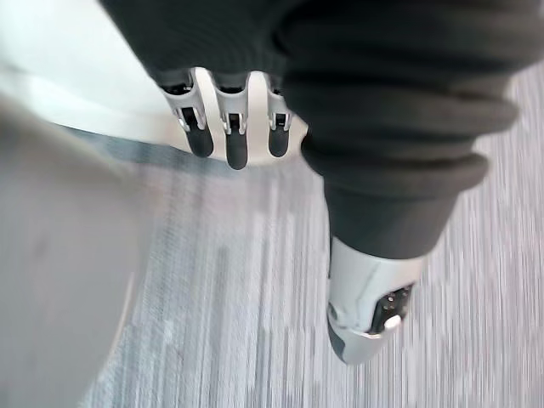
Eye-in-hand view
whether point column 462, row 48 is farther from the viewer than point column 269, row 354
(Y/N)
N.
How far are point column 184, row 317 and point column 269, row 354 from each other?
25.2 centimeters.
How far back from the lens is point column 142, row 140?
52.7 centimeters.
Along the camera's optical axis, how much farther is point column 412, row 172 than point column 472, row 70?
2.7 centimeters.
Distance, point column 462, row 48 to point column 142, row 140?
55.9 centimeters.
